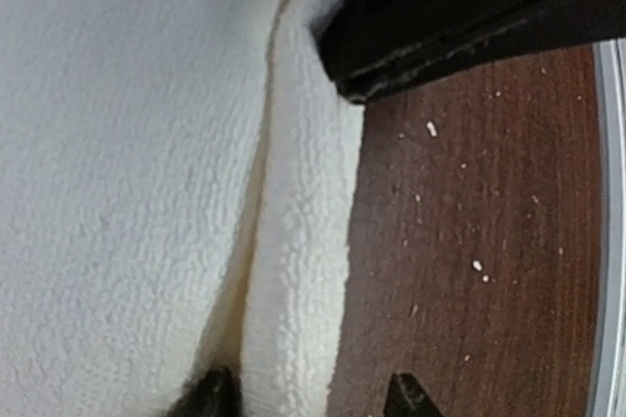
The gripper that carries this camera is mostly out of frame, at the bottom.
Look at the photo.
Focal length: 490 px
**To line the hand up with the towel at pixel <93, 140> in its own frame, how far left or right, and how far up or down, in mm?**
Left: 39 mm, up: 53 mm.

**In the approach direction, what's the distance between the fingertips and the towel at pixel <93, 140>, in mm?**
13 mm.

